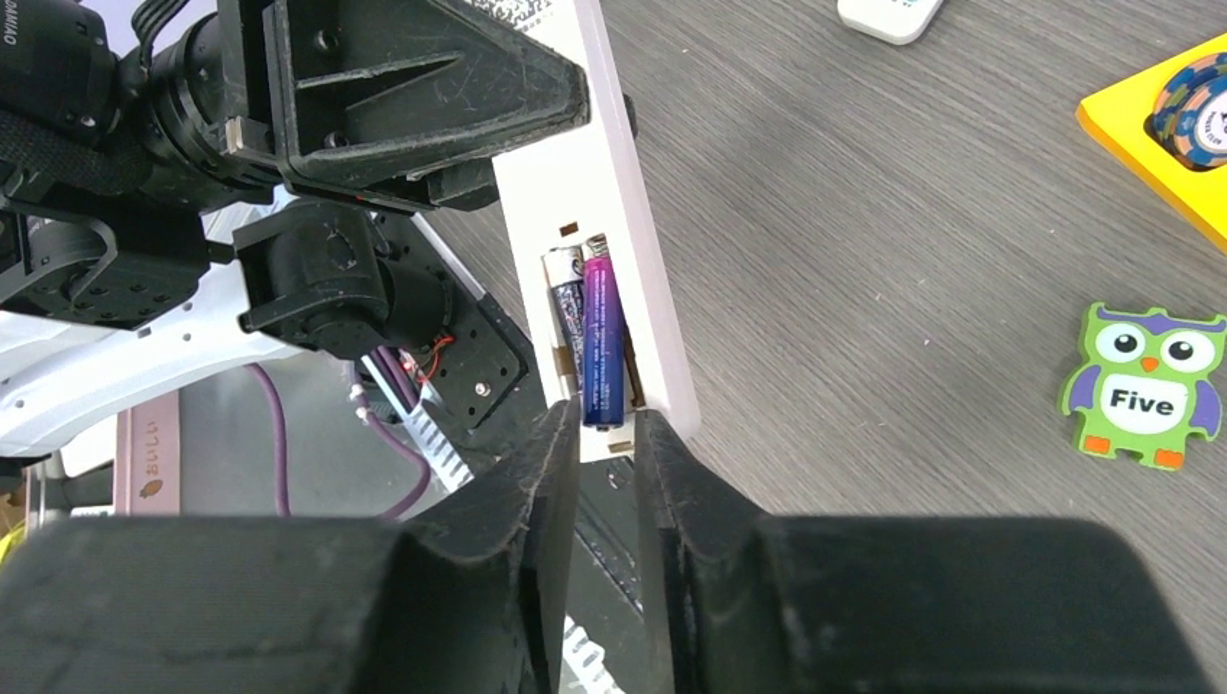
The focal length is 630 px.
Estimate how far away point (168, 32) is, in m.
0.216
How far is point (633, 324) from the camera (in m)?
0.153
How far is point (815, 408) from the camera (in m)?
0.353
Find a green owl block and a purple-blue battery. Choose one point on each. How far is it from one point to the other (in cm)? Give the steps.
Green owl block: pixel (1139, 393), depth ≈ 27.1 cm
Purple-blue battery: pixel (602, 304), depth ≈ 15.5 cm
Offset in the image plane ≈ 23.5 cm
Depth offset = 27.1 - 15.5 = 11.6 cm
Distance = √(offset in the image plane² + depth offset²) = √(23.5² + 11.6²) = 26.2 cm
